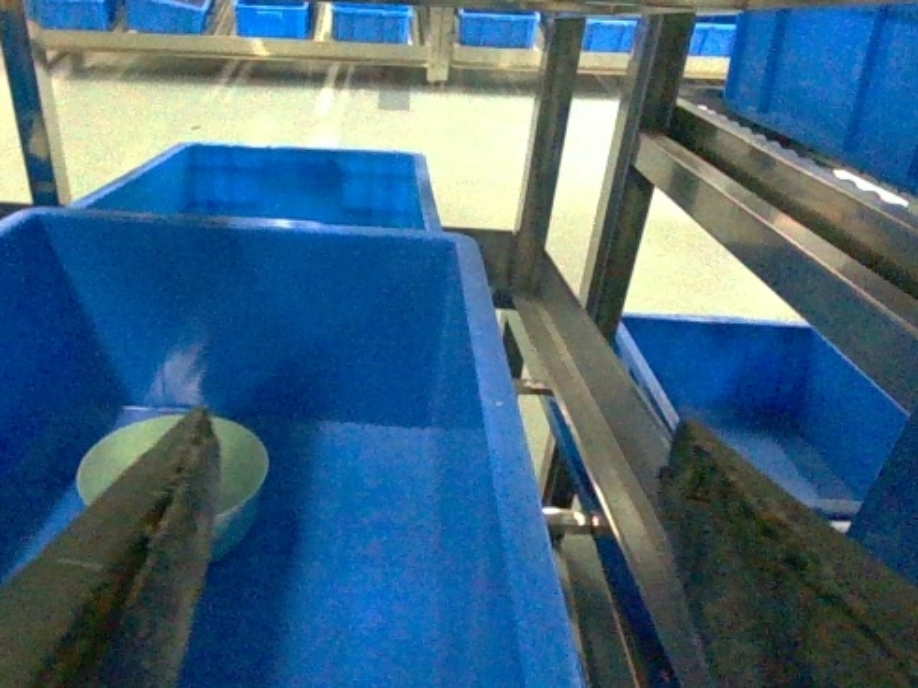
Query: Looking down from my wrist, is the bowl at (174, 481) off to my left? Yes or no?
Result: yes
